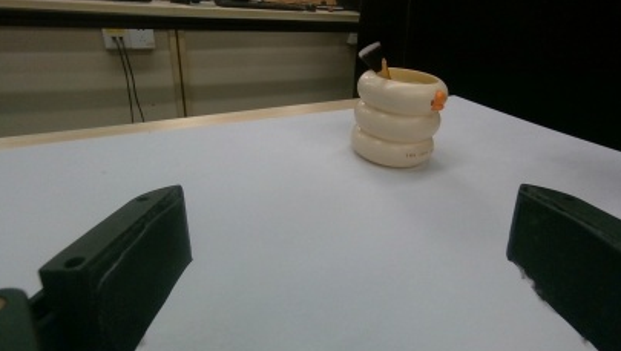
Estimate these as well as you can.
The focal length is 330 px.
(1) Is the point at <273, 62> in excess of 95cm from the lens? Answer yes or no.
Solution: yes
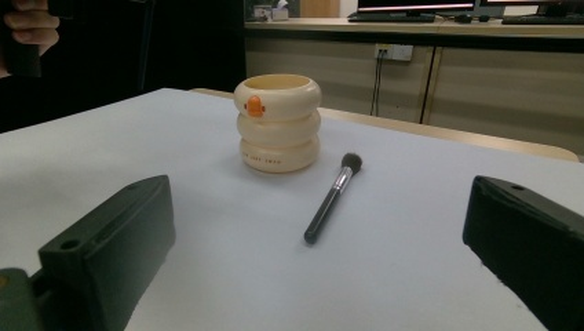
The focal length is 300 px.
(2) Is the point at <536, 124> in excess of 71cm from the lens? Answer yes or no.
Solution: yes
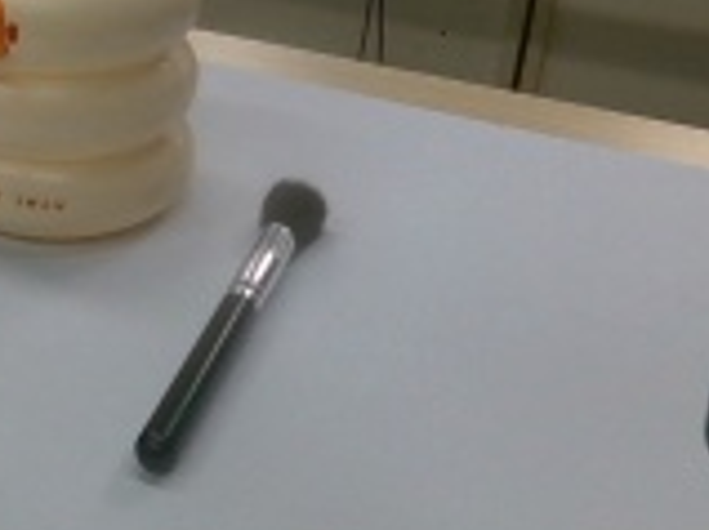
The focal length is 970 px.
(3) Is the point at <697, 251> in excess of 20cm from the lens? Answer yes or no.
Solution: yes
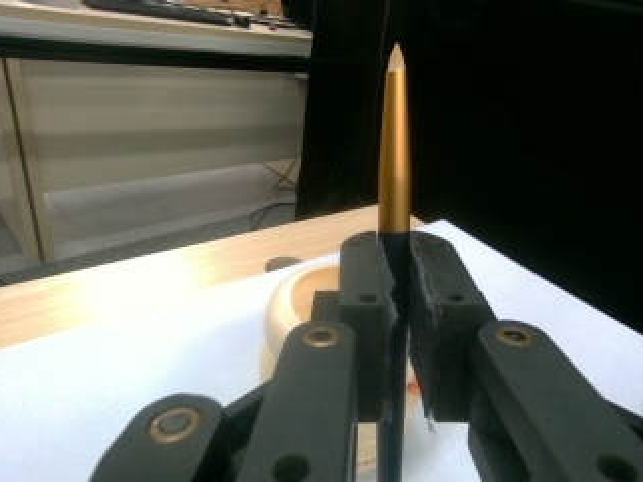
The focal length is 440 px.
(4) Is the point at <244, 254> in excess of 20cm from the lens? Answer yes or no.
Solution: yes
